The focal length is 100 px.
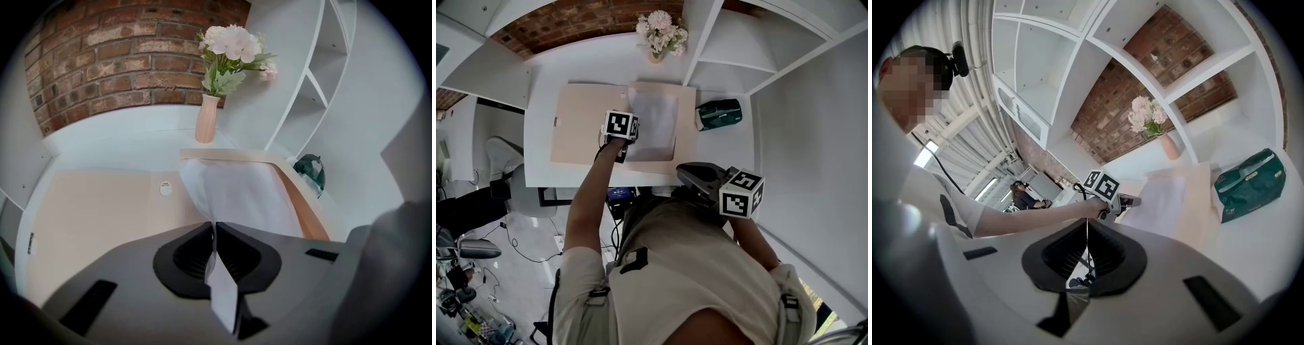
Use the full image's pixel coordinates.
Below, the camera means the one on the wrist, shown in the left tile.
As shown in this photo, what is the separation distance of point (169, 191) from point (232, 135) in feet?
0.85

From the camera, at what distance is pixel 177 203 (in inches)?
6.19

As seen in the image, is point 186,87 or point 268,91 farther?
point 186,87

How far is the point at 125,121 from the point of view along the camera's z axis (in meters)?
0.23

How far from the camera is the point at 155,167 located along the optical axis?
7.75 inches

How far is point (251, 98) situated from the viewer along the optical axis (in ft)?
0.72

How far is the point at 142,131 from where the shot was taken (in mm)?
272

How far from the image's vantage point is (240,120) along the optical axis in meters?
0.28

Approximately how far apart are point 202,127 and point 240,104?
130 mm

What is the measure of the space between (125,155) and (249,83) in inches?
14.27

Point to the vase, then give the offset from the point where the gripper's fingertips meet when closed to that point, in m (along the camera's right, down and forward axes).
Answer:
[207, 118], offset (-0.029, -0.196, 0.139)

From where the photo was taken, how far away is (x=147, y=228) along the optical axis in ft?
0.39

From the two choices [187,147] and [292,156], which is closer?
[187,147]

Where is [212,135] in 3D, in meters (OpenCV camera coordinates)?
(-0.009, -0.110, 0.292)

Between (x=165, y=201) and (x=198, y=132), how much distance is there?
0.21 m

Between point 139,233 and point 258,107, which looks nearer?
point 139,233

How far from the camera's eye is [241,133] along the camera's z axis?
0.28m

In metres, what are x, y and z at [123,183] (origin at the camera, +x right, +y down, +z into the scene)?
(-0.170, 0.021, 0.151)

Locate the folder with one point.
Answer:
(102, 209)
